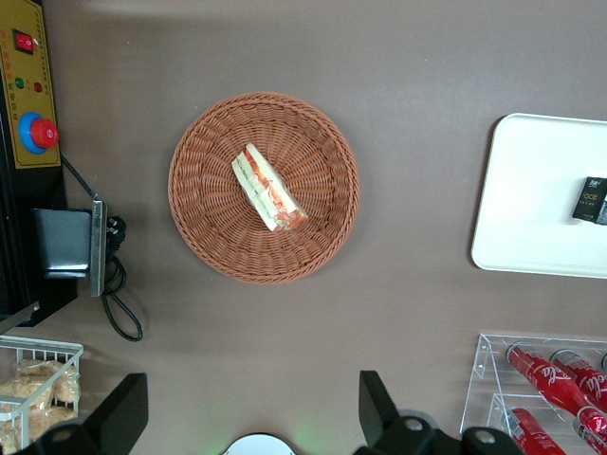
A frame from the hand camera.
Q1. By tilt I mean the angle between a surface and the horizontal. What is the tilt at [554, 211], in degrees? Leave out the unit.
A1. 0

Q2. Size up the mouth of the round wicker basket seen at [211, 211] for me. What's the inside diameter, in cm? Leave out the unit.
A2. 27.1

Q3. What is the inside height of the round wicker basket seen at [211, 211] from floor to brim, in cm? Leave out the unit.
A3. 4.6

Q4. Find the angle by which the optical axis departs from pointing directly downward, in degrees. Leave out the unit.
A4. 11

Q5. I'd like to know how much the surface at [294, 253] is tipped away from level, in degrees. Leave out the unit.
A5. 39

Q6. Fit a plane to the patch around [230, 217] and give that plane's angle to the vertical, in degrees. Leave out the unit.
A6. 86

